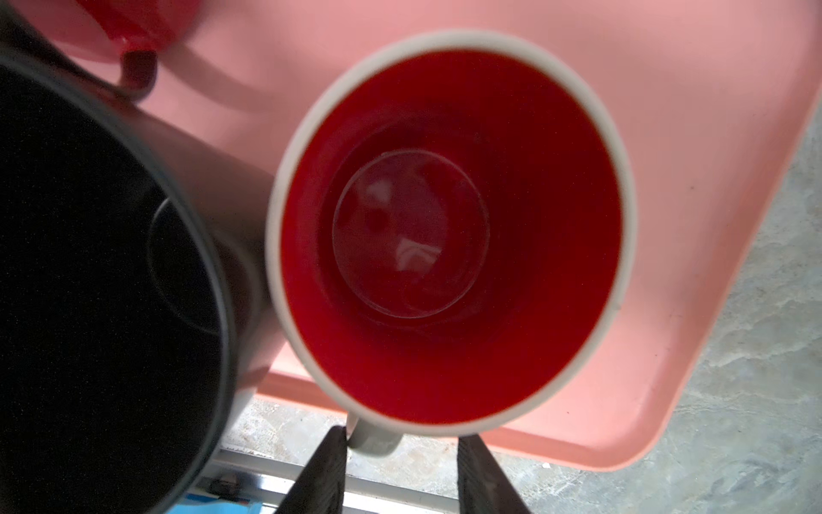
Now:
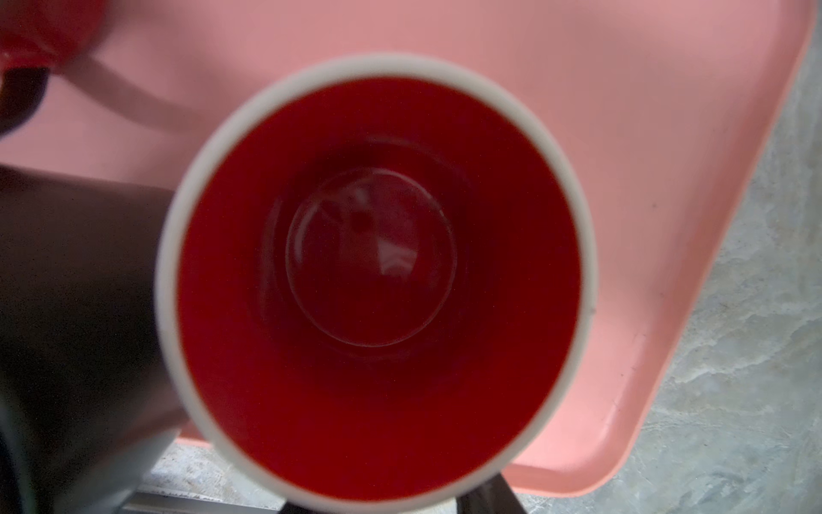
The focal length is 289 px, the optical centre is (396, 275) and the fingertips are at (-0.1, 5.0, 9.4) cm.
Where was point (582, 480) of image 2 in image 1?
[614, 457]
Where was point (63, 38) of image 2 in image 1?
[164, 27]
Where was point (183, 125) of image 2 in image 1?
[260, 105]
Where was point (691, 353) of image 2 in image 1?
[726, 336]
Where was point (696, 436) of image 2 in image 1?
[730, 422]
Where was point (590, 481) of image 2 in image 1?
[622, 458]
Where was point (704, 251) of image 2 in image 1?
[741, 234]
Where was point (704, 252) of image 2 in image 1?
[741, 235]
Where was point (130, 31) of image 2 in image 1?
[219, 21]
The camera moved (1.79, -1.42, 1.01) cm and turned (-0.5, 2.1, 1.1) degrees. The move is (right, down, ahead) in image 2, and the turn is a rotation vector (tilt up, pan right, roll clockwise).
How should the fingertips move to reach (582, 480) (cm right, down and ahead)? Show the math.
Same point in image 1: (614, 457)
Lens distortion: small
Corrected for the turn = (614, 457) rotated by (0.5, -2.1, -1.1) degrees = (600, 445)
Parallax in y = 445 - 480 = -35 px
Pixels from centre = 445 - 275 = 170 px
Depth = (focal length * move down - pixels from centre * move ahead) / parallax = (289 * (-1.42) - 170 * 1.01) / (-35) = (-410.38 - 171.7) / (-35) = -582.08 / (-35) = 16.6 cm
Right of the camera ~ 10.8 cm
Down from the camera ~ 11.0 cm
From the fingertips = (right, down, depth) - fingertips = (10.8, 11.0, 16.6) - (-0.1, 5.0, 9.4) = (10.9, 6.0, 7.2) cm
If I closed now, would that point be between the fingertips? no
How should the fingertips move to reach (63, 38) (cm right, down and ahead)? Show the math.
Same point in image 1: (164, 27)
Lens distortion: small
Corrected for the turn = (164, 27) rotated by (0.5, -2.1, -1.1) degrees = (139, 19)
Parallax in x = 139 - 63 = 76 px
Pixels from centre = 139 - 396 = -257 px
Depth = (focal length * move right - pixels from centre * move ahead) / parallax = (289 * 1.79 - (-257) * 1.01) / 76 = (517.31 - (-259.57)) / 76 = 776.88 / 76 = 10.2 cm
Right of the camera ~ -11.6 cm
Down from the camera ~ -7.9 cm
From the fingertips = (right, down, depth) - fingertips = (-11.6, -7.9, 10.2) - (-0.1, 5.0, 9.4) = (-11.5, -12.9, 0.8) cm
If I closed now, would that point be between the fingertips? no
